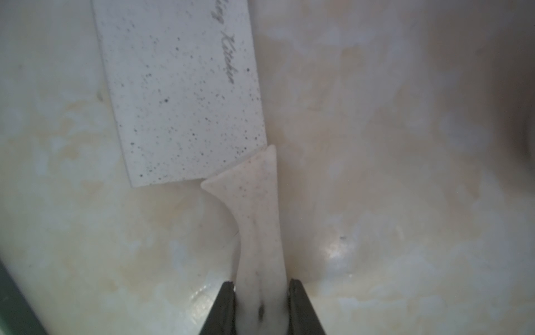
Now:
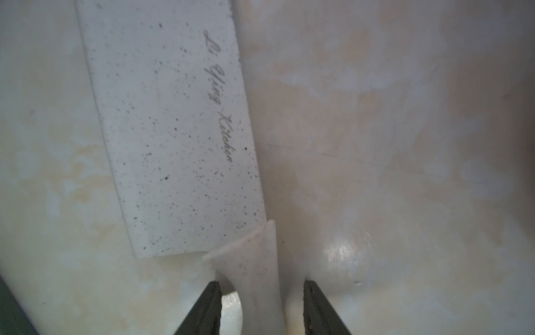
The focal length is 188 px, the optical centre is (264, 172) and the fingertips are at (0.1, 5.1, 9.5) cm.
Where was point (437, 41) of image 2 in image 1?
out of view
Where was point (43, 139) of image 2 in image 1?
[32, 94]
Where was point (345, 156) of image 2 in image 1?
[329, 110]
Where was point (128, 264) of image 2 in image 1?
[117, 223]
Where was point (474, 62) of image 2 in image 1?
[448, 18]
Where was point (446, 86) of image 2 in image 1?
[423, 41]
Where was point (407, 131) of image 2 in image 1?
[387, 85]
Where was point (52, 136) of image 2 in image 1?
[42, 91]
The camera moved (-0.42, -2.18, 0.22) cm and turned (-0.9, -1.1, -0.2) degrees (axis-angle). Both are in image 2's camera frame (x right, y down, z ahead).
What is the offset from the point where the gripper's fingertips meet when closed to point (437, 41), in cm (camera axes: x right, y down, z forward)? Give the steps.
Match in image 1: out of view, so can't triangulate
Depth ≈ 7.8 cm
Right of the camera ≈ 7.1 cm
Down from the camera ≈ -5.1 cm
Offset = (right, down, depth) − fingertips = (7.1, -5.1, 7.8) − (0.1, 5.1, 9.5) = (7.0, -10.2, -1.7) cm
Would closing now pinch that exact spot? no
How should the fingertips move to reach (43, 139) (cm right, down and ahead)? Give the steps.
Match in image 1: (32, 94)
Lens distortion: small
Without the rotation = (32, 94) rotated by (0.9, 1.1, 0.2) degrees = (40, 92)
Shift in y = 92 − 139 = -47 px
Pixels from centre = 92 − 172 = -80 px
Depth = (focal length × move down − pixels from centre × move ahead) / shift = (188 × (-2.18) − (-80) × 0.22) / (-47) = (-409.84 − (-17.6)) / (-47) = -392.24 / (-47) = 8.3 cm
Right of the camera = (x − centre x) × depth / focal length = (43 − 264) × 8.3 / 188 = -9.8 cm
Down from the camera = (y − centre y) × depth / focal length = (139 − 172) × 8.3 / 188 = -1.5 cm
Offset = (right, down, depth) − fingertips = (-9.8, -1.5, 8.3) − (0.1, 5.1, 9.5) = (-9.9, -6.6, -1.2) cm
Would closing now pinch that exact spot? no
